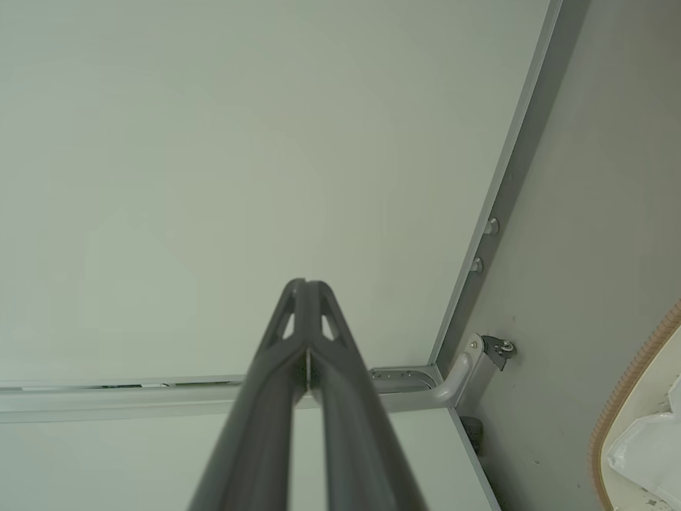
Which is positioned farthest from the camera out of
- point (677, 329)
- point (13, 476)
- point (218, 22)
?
point (13, 476)

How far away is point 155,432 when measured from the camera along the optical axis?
0.747 meters

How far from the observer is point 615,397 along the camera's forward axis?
40.2 cm

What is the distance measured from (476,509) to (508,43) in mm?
818

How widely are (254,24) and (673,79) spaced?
1.815 ft

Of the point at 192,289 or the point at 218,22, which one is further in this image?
the point at 192,289

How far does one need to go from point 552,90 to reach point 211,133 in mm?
600

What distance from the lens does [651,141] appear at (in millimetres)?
533

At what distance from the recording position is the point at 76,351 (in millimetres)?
744

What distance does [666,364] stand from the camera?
1.238 feet

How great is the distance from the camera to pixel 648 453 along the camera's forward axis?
399mm

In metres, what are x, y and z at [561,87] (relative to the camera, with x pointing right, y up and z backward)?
(0.378, 0.289, -0.679)

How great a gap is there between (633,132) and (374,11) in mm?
404

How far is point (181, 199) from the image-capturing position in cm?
62.8

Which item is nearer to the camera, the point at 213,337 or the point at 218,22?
the point at 218,22

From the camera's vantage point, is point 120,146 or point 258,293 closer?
point 120,146

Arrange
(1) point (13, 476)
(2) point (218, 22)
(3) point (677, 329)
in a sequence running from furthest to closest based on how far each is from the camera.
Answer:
(1) point (13, 476), (2) point (218, 22), (3) point (677, 329)

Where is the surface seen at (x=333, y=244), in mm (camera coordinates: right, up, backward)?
(-13, 24, -765)

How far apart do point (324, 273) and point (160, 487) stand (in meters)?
0.524

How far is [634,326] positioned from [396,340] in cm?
49.5

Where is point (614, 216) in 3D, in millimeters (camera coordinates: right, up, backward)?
(404, 57, -594)

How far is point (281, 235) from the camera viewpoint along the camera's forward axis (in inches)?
28.69

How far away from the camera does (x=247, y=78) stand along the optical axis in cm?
56.9
